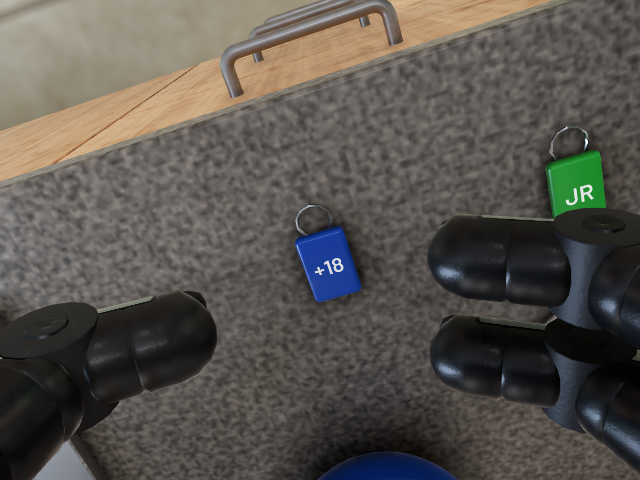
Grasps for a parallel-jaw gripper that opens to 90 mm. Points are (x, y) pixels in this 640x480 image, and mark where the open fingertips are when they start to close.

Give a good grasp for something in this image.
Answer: [[289, 273], [368, 250]]

